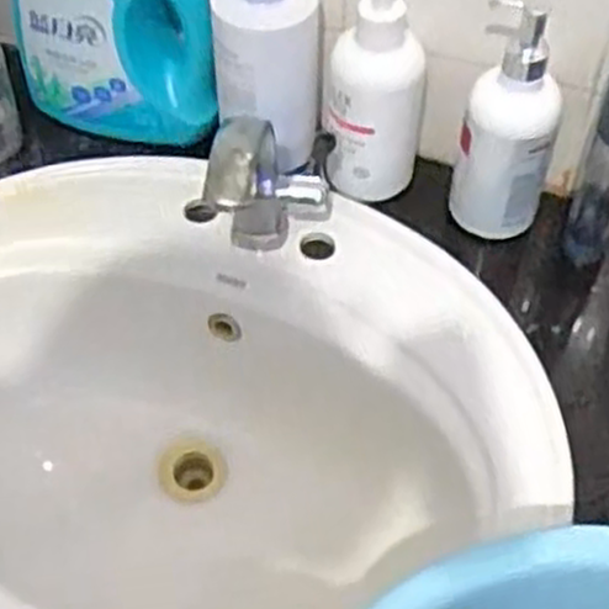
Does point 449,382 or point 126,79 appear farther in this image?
point 126,79

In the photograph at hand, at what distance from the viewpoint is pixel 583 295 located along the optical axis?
0.807 metres

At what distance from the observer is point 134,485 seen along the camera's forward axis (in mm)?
811

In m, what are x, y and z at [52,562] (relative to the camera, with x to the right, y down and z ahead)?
(-0.205, 0.209, 0.804)

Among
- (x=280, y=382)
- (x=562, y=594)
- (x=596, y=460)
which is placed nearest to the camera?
(x=562, y=594)

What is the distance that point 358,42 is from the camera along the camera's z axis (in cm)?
71.6

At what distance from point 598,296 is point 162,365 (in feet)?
1.138

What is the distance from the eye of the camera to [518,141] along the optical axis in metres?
0.718

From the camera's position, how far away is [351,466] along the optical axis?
74.1 cm

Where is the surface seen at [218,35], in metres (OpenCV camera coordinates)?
(-0.064, -0.201, 0.720)

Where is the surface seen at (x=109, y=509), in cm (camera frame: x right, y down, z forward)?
(-16.1, 16.8, 81.2)

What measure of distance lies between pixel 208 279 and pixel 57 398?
164 millimetres

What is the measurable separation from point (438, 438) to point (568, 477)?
0.093 meters

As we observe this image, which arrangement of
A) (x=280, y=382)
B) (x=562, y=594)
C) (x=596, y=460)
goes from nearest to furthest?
(x=562, y=594), (x=596, y=460), (x=280, y=382)

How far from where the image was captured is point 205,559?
2.585ft

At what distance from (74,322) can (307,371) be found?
192 millimetres

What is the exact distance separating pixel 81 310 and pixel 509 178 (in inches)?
13.72

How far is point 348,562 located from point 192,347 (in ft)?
0.665

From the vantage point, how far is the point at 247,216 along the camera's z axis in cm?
75.1

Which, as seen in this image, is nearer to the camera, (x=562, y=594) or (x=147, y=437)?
(x=562, y=594)

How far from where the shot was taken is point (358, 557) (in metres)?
0.729

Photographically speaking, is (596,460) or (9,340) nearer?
(596,460)

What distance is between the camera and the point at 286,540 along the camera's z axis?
2.497ft
